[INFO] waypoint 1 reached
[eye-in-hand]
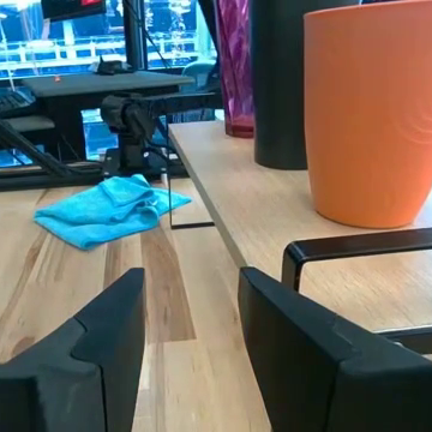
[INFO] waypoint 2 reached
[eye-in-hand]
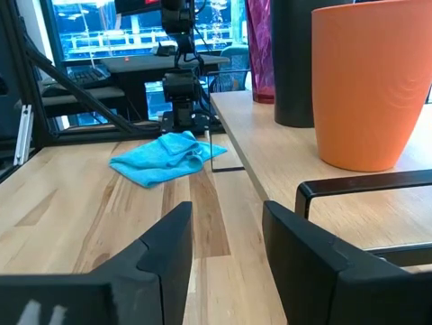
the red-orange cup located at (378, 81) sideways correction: Right 9 centimetres.
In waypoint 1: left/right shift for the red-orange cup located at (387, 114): Right 9 centimetres.
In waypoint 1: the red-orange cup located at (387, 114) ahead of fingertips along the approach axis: 8 centimetres.
